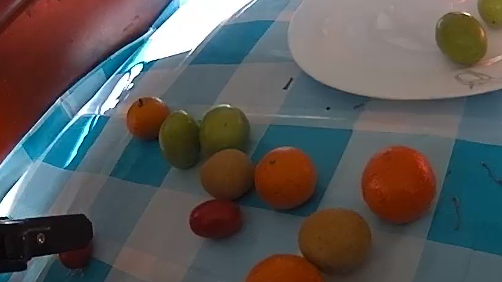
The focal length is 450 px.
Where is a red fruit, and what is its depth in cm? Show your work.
Position in the image: (216, 217)
Edge pixels: (189, 219), (242, 219)
Span in the image = 242 - 189 = 53 px
Physical span ≈ 2.8 cm
Depth = focal length × physical span / span in the image = 450 × 2.8 / 53 = 23.8 cm
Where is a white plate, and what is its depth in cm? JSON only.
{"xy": [361, 34], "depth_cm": 28.3}
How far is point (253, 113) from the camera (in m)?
0.281
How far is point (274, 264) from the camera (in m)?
0.177
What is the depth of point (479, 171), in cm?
19.6
